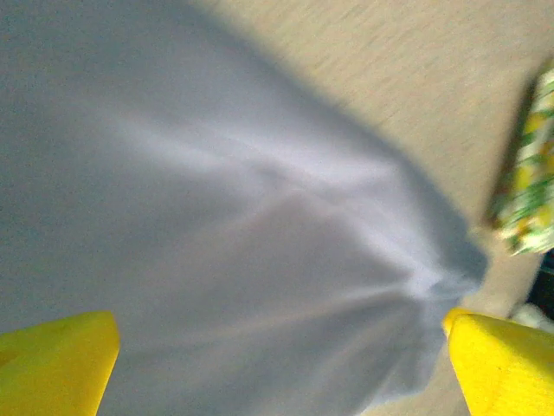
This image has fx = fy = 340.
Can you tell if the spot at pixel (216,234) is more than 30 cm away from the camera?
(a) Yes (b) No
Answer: b
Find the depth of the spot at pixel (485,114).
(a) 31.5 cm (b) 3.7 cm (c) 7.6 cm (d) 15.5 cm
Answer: a
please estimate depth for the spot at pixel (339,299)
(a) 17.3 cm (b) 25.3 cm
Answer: b
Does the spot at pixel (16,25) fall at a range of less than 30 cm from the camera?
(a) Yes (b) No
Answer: a
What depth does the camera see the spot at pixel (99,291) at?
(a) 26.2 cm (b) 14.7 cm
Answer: b
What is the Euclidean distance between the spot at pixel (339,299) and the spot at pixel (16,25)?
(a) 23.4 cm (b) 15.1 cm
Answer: a
